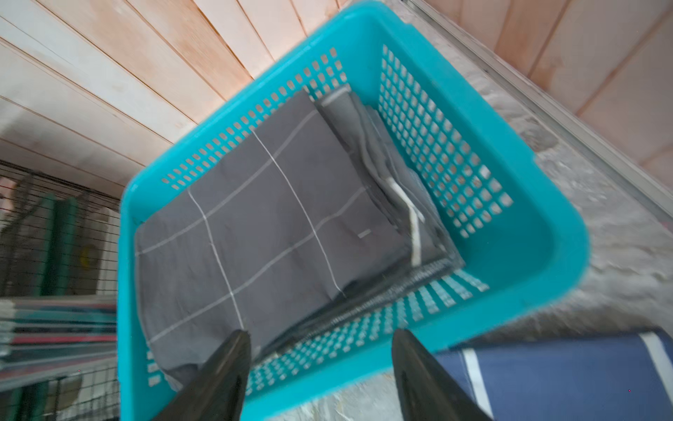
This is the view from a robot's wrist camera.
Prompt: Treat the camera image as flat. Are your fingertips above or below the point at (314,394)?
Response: above

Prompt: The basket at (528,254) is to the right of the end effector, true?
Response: yes

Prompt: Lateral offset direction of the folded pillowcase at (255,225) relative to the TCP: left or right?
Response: left

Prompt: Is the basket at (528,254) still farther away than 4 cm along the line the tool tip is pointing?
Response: yes

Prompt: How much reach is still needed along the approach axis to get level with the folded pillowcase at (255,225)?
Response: roughly 14.6 cm

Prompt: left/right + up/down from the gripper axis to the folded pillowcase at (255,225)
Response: left by 7.5 cm, then down by 3.4 cm

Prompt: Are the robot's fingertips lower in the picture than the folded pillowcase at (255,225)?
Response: yes

